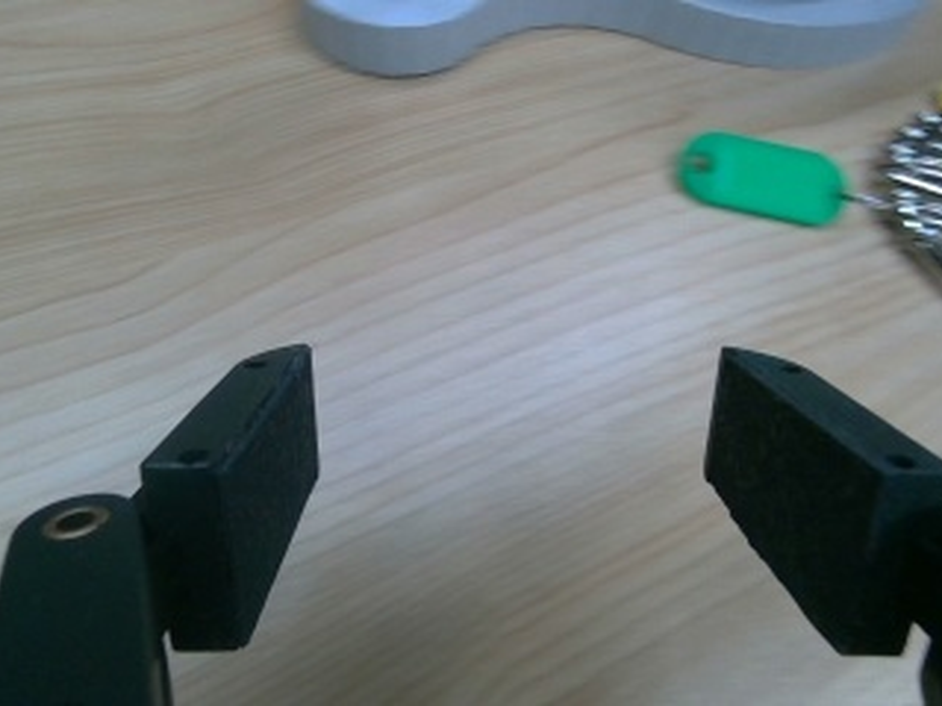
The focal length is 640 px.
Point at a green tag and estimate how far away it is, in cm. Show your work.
Position in the image: (763, 177)
Edge pixels: (680, 160), (844, 195)
Span in the image = √((844 - 680)² + (195 - 160)²) = 168 px
Physical span ≈ 4.6 cm
Depth = focal length × physical span / span in the image = 640 × 4.6 / 168 = 17.5 cm
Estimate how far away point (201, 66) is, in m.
0.184
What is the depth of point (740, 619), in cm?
12.3
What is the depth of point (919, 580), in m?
0.065
